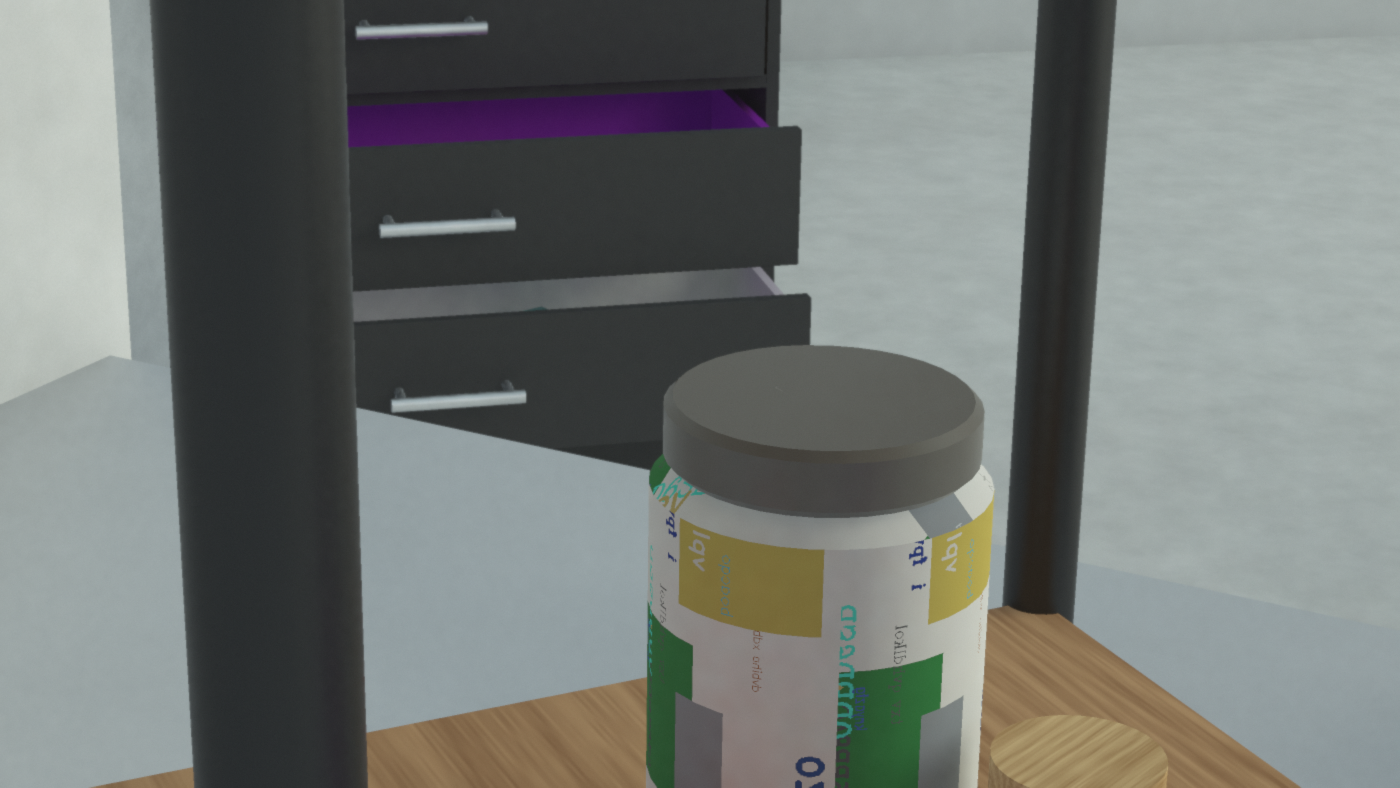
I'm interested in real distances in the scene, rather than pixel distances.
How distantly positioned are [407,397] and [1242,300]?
1255 mm

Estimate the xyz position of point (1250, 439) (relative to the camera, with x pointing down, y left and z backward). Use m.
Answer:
(0.045, -0.547, -2.677)

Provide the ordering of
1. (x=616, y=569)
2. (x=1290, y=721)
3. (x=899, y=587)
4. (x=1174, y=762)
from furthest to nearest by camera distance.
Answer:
(x=616, y=569) → (x=1290, y=721) → (x=1174, y=762) → (x=899, y=587)

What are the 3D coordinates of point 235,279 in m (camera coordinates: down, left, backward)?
(-0.013, 0.051, -0.295)

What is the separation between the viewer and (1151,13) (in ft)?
14.051

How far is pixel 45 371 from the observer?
98.3cm

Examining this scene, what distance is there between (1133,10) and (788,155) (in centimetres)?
216.6

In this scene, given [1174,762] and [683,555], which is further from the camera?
[1174,762]

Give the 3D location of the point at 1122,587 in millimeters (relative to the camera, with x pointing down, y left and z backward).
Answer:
(60, -130, -830)

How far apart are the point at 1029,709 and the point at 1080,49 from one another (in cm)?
17.6

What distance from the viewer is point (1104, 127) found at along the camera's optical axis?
0.729m

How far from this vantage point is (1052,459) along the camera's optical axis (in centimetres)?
75.8

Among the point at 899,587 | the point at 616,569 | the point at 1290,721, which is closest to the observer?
the point at 899,587

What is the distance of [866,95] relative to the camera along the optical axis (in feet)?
13.020

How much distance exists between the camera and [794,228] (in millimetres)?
2261

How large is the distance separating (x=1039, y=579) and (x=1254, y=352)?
221.2 centimetres

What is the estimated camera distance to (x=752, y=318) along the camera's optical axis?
7.327ft

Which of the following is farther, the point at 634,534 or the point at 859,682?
the point at 634,534

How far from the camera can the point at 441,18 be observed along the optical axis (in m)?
2.252

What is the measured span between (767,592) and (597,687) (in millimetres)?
174

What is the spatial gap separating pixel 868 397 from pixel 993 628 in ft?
0.651

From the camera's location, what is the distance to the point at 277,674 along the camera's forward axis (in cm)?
31.2

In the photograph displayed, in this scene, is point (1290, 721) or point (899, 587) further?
point (1290, 721)
